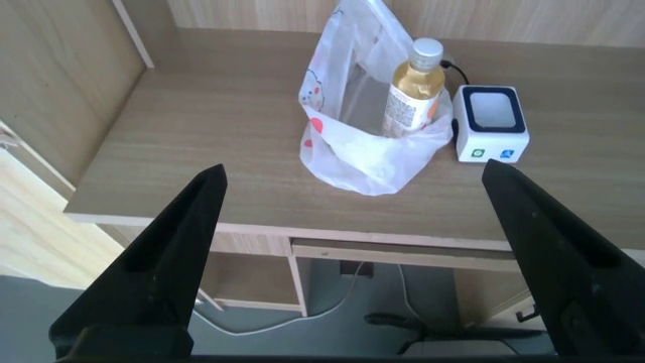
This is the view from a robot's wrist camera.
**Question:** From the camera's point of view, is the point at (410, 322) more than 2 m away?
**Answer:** No

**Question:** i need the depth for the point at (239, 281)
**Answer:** Approximately 1.000 m

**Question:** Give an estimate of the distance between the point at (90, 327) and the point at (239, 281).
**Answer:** Approximately 0.985 m

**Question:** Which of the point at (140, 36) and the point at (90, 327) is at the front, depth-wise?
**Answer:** The point at (90, 327)

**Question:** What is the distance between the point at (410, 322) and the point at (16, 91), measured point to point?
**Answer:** Approximately 1.057 m

